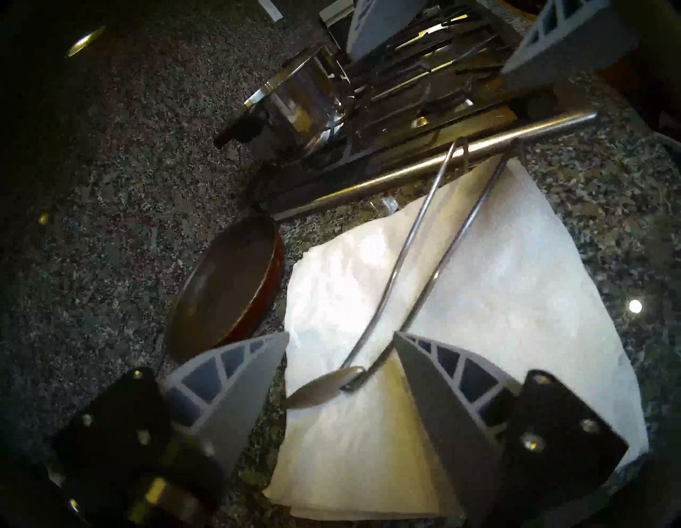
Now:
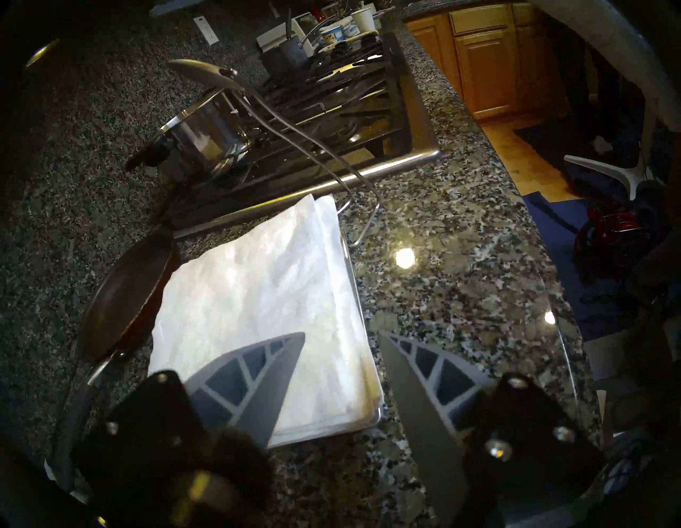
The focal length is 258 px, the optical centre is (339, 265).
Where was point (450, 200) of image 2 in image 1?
[631, 173]
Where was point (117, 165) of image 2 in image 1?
[197, 148]
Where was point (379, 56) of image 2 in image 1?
[465, 16]
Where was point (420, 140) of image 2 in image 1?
[570, 100]
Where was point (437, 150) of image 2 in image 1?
[594, 112]
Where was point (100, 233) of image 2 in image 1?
[185, 220]
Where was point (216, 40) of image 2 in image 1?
[280, 16]
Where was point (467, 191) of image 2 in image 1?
[643, 164]
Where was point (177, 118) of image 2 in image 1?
[261, 92]
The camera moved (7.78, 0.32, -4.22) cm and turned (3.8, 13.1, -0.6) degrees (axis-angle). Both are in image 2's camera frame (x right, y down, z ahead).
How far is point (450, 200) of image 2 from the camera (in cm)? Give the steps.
Match in image 1: (631, 173)
Lens distortion: too large to triangulate
Estimated depth ~ 22.7 cm
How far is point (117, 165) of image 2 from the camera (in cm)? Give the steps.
Match in image 1: (197, 148)
Lens distortion: too large to triangulate
Estimated depth ~ 44.8 cm
